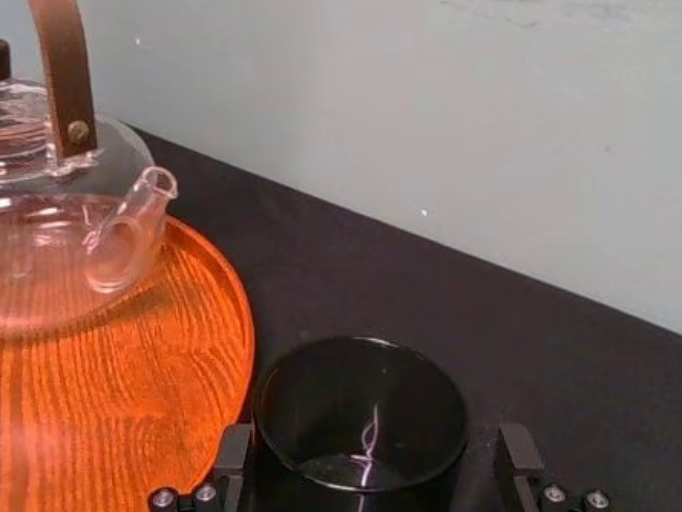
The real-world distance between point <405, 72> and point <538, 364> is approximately 19.6 centimeters.
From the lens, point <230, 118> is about 48.7 centimeters away.
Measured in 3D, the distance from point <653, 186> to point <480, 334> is 12.1 centimeters.
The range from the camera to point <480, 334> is 31.5 centimeters.
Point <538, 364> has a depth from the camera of 29.6 centimeters.
